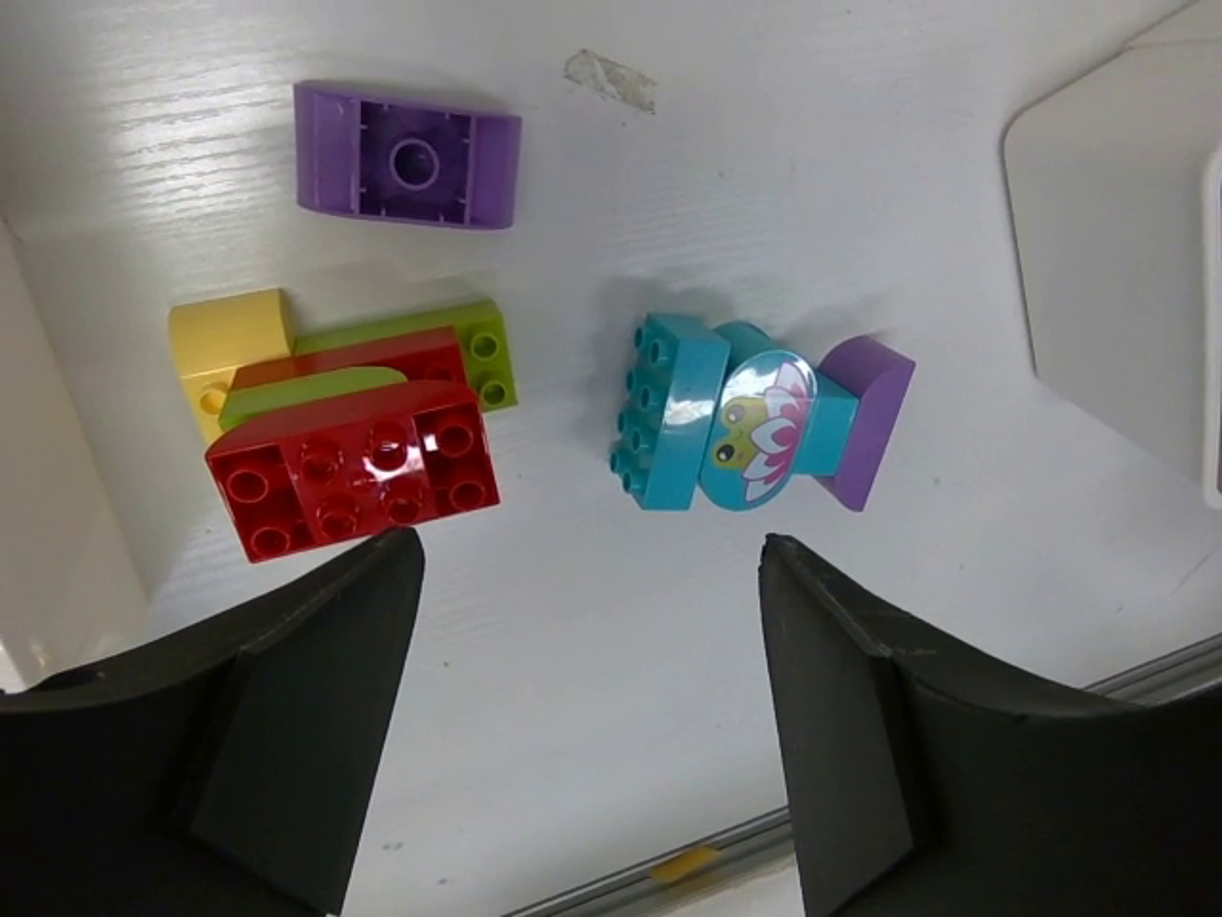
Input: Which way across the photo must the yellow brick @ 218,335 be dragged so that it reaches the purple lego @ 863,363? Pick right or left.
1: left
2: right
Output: 2
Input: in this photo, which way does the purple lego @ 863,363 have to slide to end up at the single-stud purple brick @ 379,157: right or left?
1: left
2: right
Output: 1
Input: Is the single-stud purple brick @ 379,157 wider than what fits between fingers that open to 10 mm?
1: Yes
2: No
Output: 1
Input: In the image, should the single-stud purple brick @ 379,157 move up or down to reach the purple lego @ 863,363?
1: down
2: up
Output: 1
